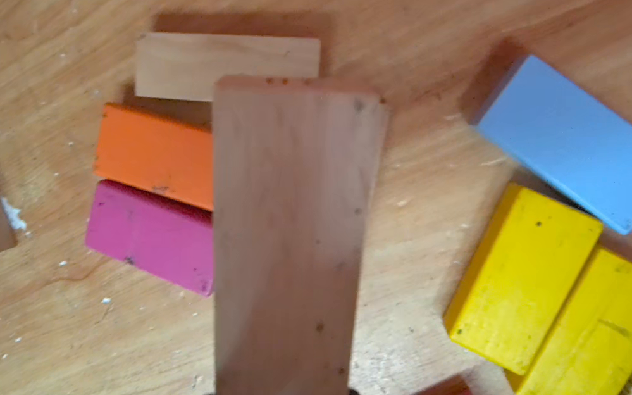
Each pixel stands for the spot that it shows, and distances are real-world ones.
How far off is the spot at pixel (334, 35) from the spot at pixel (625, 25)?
roughly 4.1 inches
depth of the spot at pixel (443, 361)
roughly 7.3 inches
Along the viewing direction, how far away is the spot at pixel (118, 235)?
roughly 7.0 inches
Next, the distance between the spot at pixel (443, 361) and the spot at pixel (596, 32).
roughly 5.2 inches
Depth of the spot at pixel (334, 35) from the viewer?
roughly 6.7 inches
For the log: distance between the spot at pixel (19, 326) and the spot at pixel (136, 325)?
roughly 2.6 inches
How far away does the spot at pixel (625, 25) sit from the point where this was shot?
roughly 6.3 inches
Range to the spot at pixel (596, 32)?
roughly 6.3 inches
